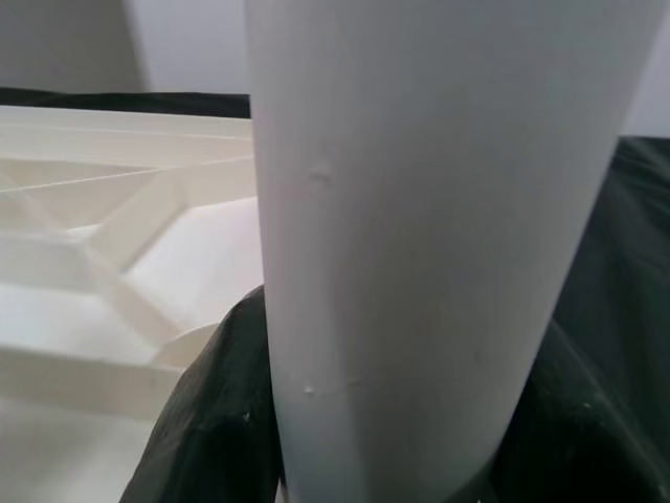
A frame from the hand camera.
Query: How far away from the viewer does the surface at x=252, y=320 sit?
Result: The distance from the camera to the surface at x=252, y=320 is 6.6 cm.
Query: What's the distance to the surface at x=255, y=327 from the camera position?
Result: The camera is separated from the surface at x=255, y=327 by 6.5 cm.
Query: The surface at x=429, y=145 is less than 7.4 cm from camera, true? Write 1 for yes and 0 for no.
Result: 1
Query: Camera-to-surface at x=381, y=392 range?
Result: The range from the camera to the surface at x=381, y=392 is 5.4 cm.
